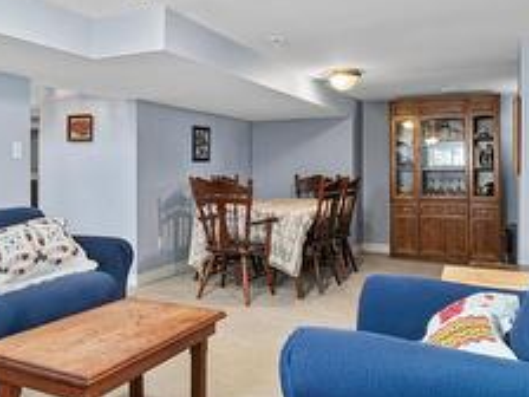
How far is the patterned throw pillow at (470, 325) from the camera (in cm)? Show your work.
Edge pixels: (426, 325), (512, 325)
True size ≈ 25.4 cm
Apparent size = 512 - 426 = 86 px
Focal length ≈ 560 px
Distance from the camera = focal length · true size / apparent size = 560 · 25.4 / 86 = 165.4 cm
